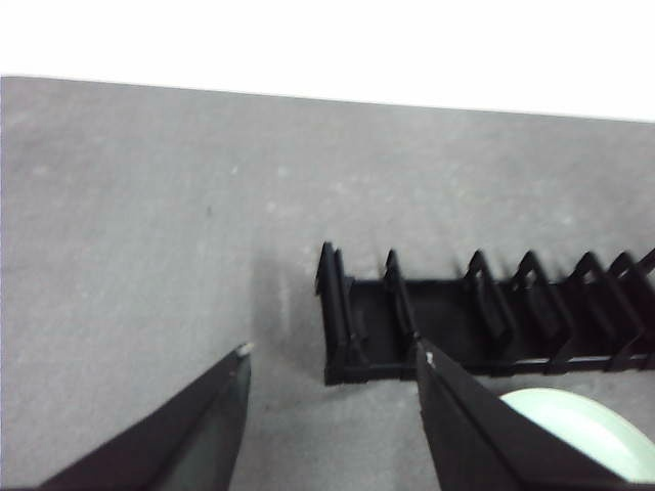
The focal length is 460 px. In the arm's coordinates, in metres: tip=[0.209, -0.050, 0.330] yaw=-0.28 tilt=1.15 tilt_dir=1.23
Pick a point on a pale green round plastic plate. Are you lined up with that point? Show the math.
Pale green round plastic plate: at (590, 427)
Going straight down, the gripper lands: below the picture
Error right in the picture ≈ 0.285 m
Error up in the picture ≈ 0.129 m
Picture right, in the arm's axes = (cos(yaw), sin(yaw)) = (cos(-0.28), sin(-0.28)) = (0.961, -0.276)
Picture up, in the arm's axes = (-sin(yaw), cos(yaw)) = (0.276, 0.961)
Move = error right × picture right + error up × picture up = 0.285 × (0.961, -0.276) + 0.129 × (0.276, 0.961) = (0.309, 0.045) m
New position = tip + move = (0.209, -0.050) + (0.309, 0.045) = (0.518, -0.005) m
Length of the move = √(0.309² + 0.045²) = 0.312 m
Lined up (within 0.02 m)? 0.312 ≥ 0.02, so no
